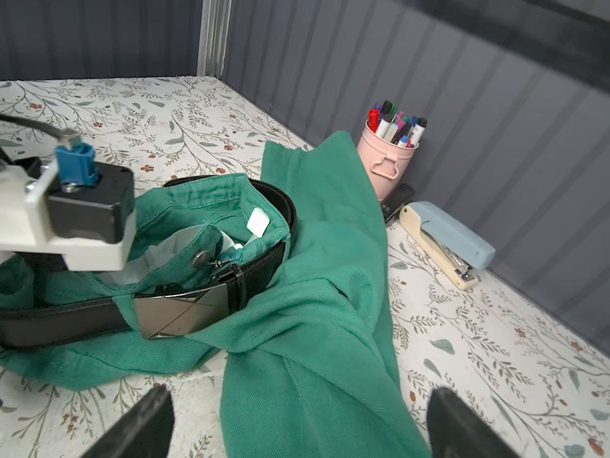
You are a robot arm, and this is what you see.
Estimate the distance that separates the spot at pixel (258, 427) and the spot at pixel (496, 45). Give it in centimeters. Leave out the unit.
54.0
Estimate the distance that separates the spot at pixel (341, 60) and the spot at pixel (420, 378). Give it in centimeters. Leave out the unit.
52.8
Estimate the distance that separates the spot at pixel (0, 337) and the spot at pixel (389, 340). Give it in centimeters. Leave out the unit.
31.0
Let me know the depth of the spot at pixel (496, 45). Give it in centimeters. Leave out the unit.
45.4
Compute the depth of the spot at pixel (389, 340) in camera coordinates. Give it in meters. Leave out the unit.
0.310
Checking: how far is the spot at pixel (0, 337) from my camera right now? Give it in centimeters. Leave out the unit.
21.9
